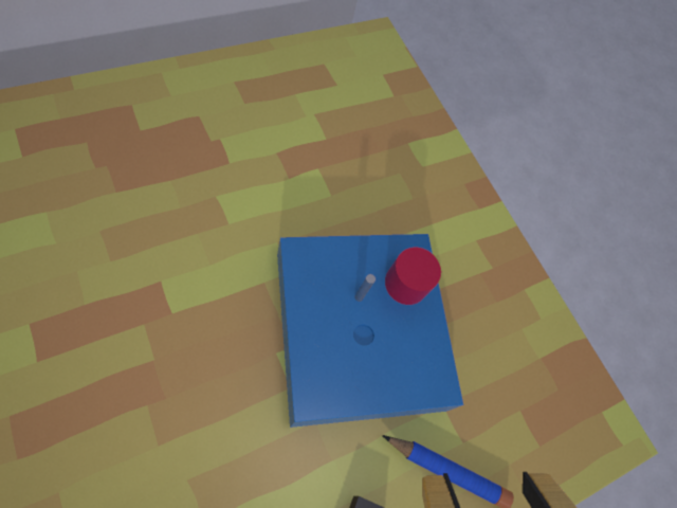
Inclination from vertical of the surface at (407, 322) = 90 deg
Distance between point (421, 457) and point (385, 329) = 12.3 cm
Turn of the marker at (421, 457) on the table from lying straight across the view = 25 deg
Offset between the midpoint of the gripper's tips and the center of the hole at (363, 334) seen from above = 13.8 cm
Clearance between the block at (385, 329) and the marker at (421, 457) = 1.6 cm
